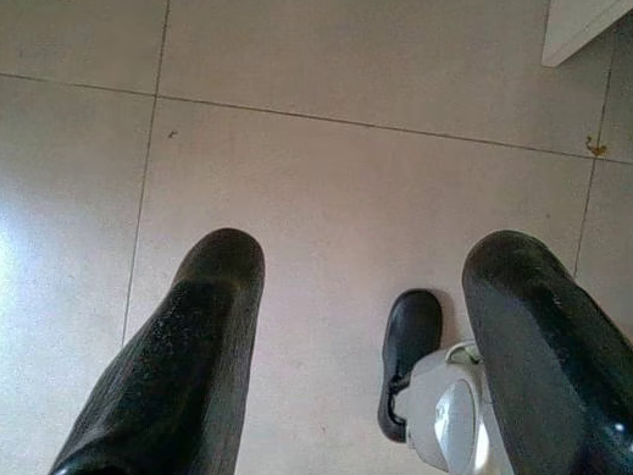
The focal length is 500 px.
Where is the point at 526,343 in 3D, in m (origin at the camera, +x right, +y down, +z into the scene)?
(0.031, 0.016, 0.073)

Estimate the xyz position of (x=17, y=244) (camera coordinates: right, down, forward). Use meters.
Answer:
(-0.394, 0.010, 0.665)

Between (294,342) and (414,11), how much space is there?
0.450 meters

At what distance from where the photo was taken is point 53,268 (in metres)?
0.664

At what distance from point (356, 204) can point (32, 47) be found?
469mm

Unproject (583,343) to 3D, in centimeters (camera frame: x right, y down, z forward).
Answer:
(3.5, 1.4, 6.4)

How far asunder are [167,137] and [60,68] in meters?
0.168

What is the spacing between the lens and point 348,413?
25.11 inches

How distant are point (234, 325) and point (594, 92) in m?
0.682

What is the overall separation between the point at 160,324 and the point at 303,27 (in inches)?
25.22

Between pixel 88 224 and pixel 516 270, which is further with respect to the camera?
pixel 88 224

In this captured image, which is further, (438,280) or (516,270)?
(438,280)

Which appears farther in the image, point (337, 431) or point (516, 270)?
point (337, 431)

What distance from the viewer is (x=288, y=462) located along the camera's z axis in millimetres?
643

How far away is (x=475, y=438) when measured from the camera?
279 millimetres

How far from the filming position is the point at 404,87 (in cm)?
63.2

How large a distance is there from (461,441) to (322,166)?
16.01 inches

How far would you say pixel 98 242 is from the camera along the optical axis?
0.658m

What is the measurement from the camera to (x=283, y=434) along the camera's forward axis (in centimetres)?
64.3

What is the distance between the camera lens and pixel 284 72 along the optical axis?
64.4 centimetres

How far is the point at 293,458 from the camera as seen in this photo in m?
0.643
